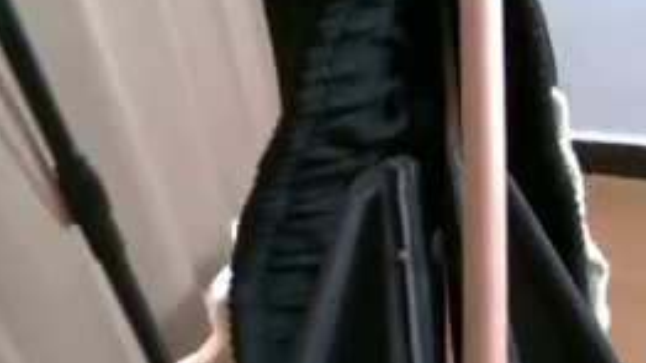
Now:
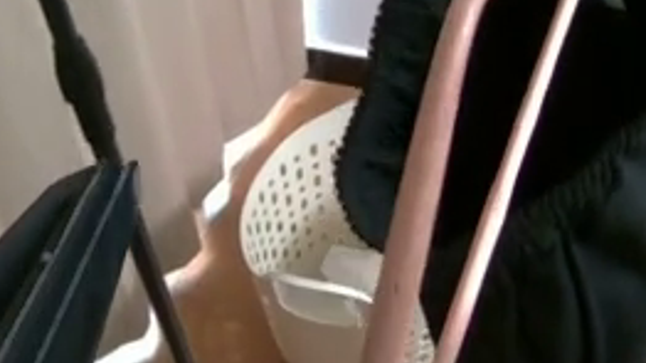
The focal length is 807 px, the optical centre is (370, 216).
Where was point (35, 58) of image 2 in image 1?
[33, 164]
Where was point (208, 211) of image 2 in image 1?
[216, 291]
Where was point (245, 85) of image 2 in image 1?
[244, 160]
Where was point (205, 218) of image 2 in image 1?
[214, 299]
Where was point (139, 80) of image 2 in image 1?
[138, 171]
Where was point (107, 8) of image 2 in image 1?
[101, 104]
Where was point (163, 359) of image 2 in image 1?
out of view
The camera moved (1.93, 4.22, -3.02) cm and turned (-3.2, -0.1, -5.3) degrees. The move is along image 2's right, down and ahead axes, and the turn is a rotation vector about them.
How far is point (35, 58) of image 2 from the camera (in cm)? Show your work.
Match in image 1: (33, 164)
Lens distortion: small
Corrected for the turn = (33, 164) rotated by (3.2, 0.1, 5.3) degrees = (41, 88)
Parallax in y = 88 - 58 = 30 px
Pixels from centre = 88 - 216 = -128 px
Depth = (focal length * move down - pixels from centre * move ahead) / parallax = (807 * 4.22 - (-128) * (-3.02)) / 30 = (3405.54 - 386.56) / 30 = 3018.98 / 30 = 100.6 cm
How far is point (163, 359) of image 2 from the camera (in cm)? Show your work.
Match in image 1: out of view, so can't triangulate
Estimated depth ≈ 143.2 cm
